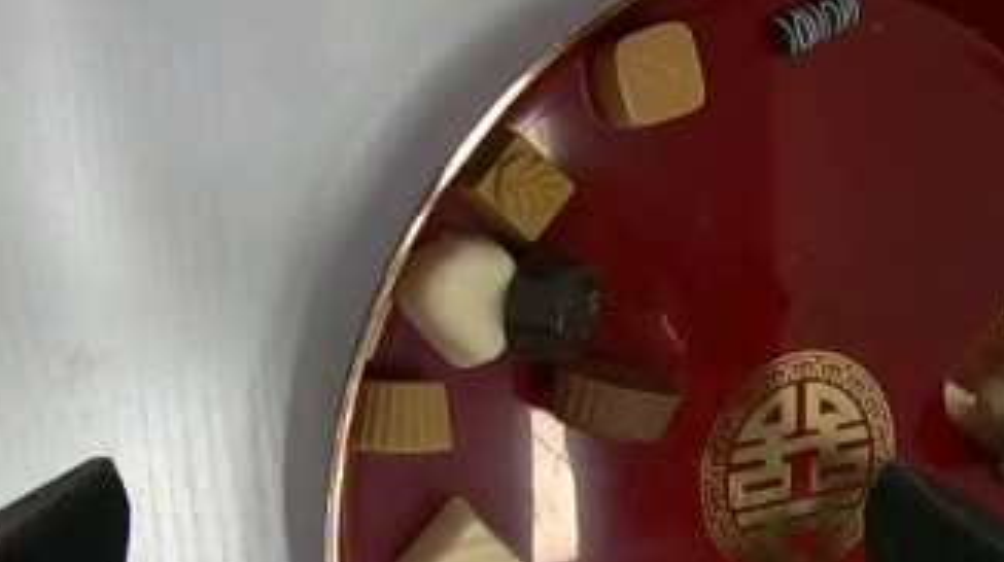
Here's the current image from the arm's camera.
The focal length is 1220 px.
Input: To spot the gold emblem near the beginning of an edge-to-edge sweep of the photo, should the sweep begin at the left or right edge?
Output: Right.
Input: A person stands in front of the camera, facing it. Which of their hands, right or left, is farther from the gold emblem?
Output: Right.
